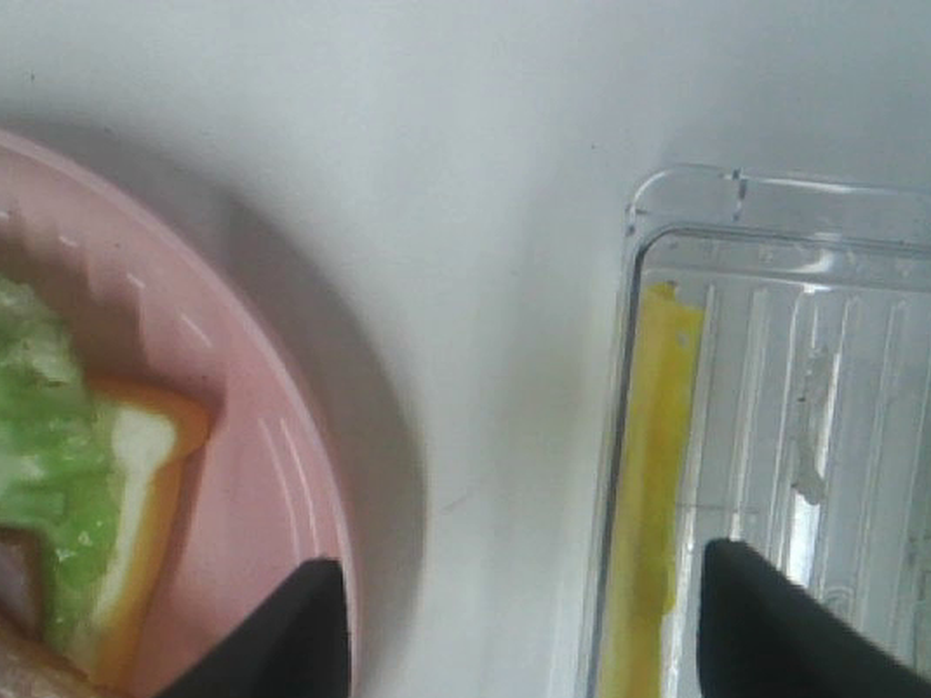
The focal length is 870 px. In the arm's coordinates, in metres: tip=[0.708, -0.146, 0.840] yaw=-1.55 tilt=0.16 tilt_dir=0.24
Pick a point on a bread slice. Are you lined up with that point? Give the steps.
Bread slice: pixel (162, 427)
Spot straight below the gripper: (513, 431)
Offset right in the image ~ -0.077 m
Offset up in the image ~ 0.006 m
Image right, in the arm's axes = (cos(yaw), sin(yaw)) = (cos(-1.55), sin(-1.55)) = (0.021, -1.000)
Image up, in the arm's axes = (-sin(yaw), cos(yaw)) = (1.000, 0.021)
Move = offset right * image right + offset up * image up = -0.077 * (0.021, -1.000) + 0.006 * (1.000, 0.021) = (0.004, 0.077) m
Goal = tip + move = (0.708, -0.146) + (0.004, 0.077) = (0.712, -0.069) m
Distance to move = sqrt(0.004**2 + 0.077**2) = 0.077 m
Lined up (within 0.02 m)? 0.077 >= 0.02, so no
